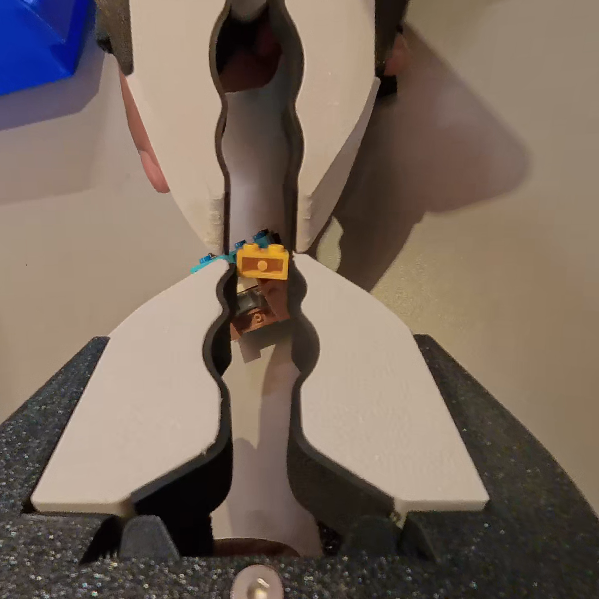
### How far off is the spot at pixel <532, 405> from whoever took this picture?
6.3 inches

### Now find how far the spot at pixel <51, 444> is from the spot at pixel <382, 169>.
6.8 inches

### how far away is the spot at pixel <34, 297> from the camera in this shot
8.8 inches

### From the camera's point of view, is the spot at pixel <158, 552> more than 0.9 inches away? (Y/N)
Y

### Say which is more distant from the camera: the spot at pixel <63, 409> or the spot at pixel <487, 322>.
The spot at pixel <487, 322>

